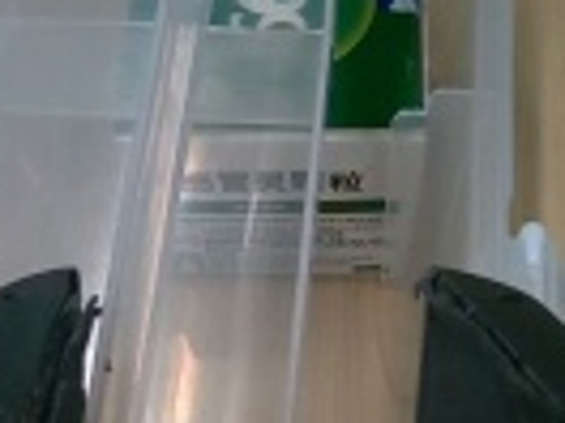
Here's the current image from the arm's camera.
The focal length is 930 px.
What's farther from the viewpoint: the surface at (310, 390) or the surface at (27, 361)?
the surface at (310, 390)
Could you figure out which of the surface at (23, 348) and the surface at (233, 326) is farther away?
the surface at (233, 326)
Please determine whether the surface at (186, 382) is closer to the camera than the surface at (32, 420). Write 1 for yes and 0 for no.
0
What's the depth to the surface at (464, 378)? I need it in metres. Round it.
0.09 m
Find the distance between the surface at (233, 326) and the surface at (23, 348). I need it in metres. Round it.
0.20 m
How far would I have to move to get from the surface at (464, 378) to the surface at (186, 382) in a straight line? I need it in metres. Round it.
0.19 m
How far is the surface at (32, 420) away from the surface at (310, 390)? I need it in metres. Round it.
0.21 m
